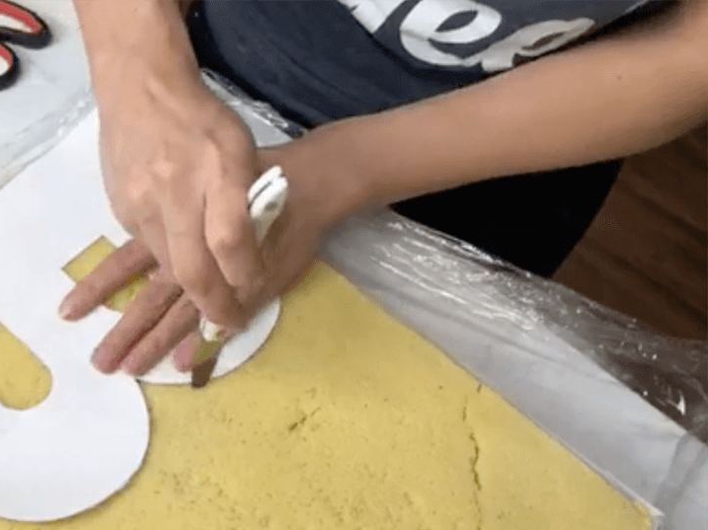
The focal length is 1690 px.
Q1. What is the distance between the camera and the small knife in centimetres?
A1. 105.3

Q2. How far is it from the letter-shaped stencil cutout seen at column 14, row 296 over to the small knife seen at column 262, row 220 in centimetres?
A2. 19.0

